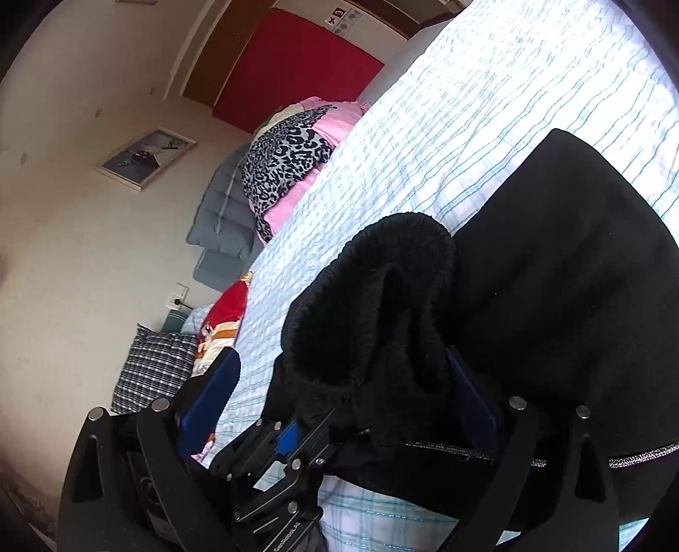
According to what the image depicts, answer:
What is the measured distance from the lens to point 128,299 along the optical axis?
1160 mm

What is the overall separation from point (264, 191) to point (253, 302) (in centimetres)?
62.2

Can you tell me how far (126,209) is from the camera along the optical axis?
1.430 m

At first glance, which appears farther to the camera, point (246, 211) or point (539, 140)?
point (246, 211)

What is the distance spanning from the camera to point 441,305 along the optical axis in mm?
129

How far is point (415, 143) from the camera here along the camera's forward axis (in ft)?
1.164

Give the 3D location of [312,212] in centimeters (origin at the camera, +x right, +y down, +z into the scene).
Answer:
(-6.0, -17.5, 67.2)

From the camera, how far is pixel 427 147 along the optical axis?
1.039 feet

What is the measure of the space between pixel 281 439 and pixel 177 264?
1.706 metres

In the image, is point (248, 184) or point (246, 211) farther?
point (246, 211)

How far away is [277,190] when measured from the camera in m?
1.142

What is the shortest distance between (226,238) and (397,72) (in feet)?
5.602

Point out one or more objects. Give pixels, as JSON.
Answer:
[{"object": "waistband", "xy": [374, 306]}]

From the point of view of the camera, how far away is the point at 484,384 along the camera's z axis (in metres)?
0.079

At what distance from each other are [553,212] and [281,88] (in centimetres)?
379.3

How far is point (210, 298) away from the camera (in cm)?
152.9

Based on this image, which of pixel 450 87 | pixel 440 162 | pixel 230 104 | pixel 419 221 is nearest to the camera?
pixel 419 221

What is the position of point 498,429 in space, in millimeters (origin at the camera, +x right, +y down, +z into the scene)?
(49, 46, 58)
